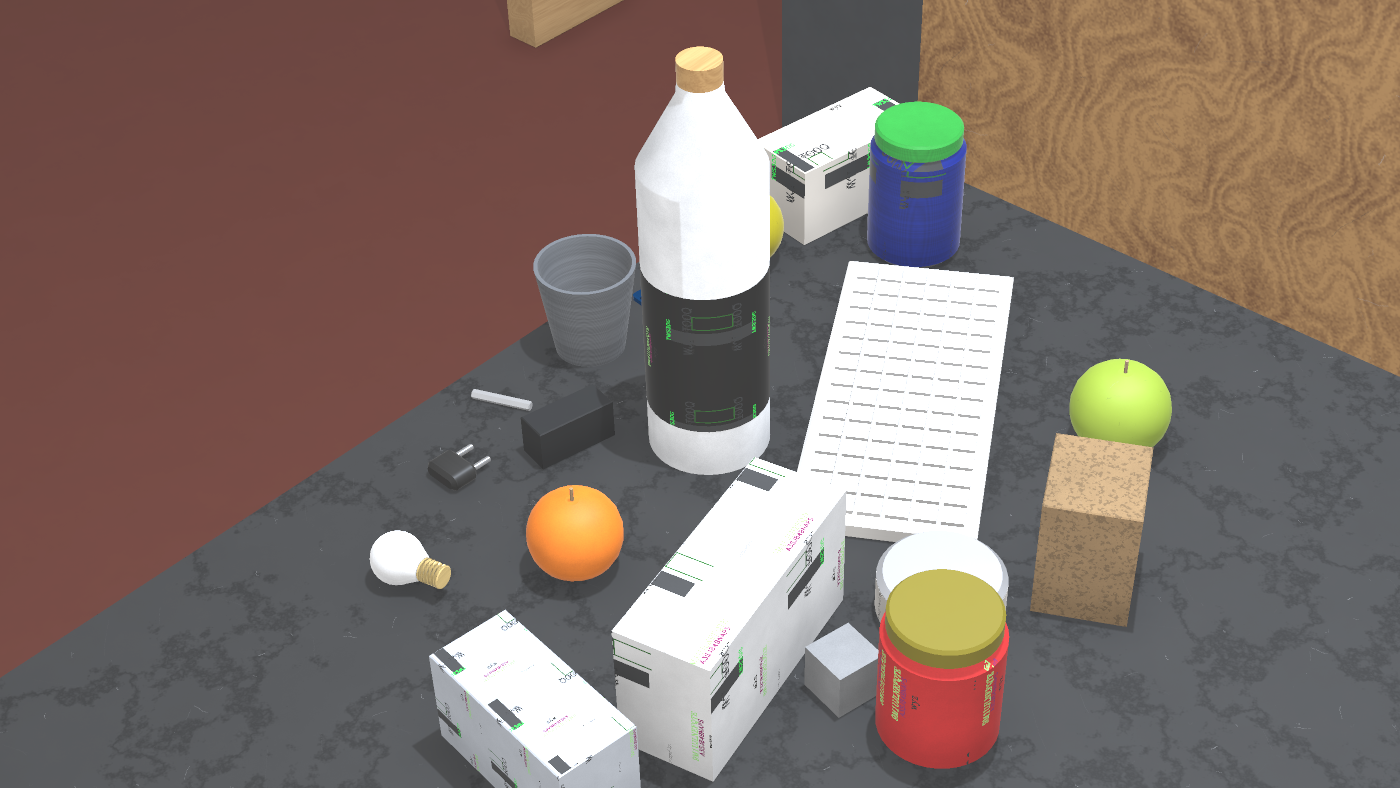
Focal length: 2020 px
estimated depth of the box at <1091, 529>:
4 feet
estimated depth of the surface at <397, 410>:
9 feet
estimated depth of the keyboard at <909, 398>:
5 feet
